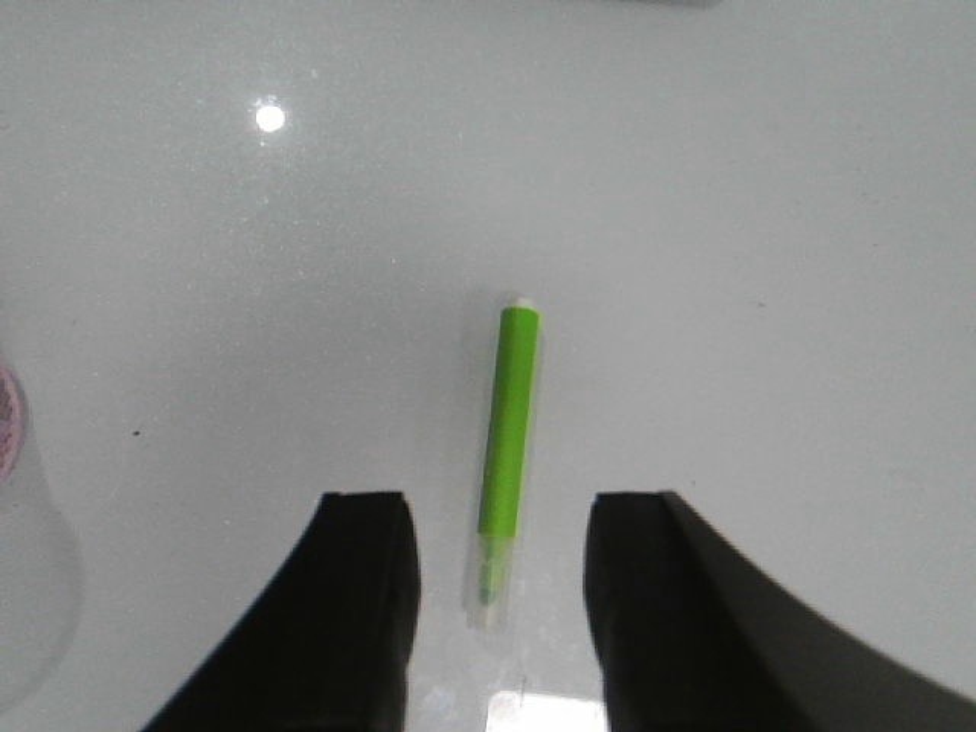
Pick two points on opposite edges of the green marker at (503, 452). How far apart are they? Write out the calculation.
True span ≈ 1.5 cm
Endpoints: (487, 451), (524, 455)
Apparent span = √((524 - 487)² + (455 - 451)²) = 37 px
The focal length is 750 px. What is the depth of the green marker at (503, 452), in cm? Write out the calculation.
Depth = focal length × true span / apparent span = 750 × 1.5 / 37 = 30.4 cm
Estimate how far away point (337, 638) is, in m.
0.08
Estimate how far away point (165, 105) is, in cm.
33.9
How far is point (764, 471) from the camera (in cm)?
32.1
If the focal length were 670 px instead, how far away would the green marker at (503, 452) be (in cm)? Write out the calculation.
Depth = focal length × true span / apparent span = 670 × 1.5 / 37 = 27.2 cm
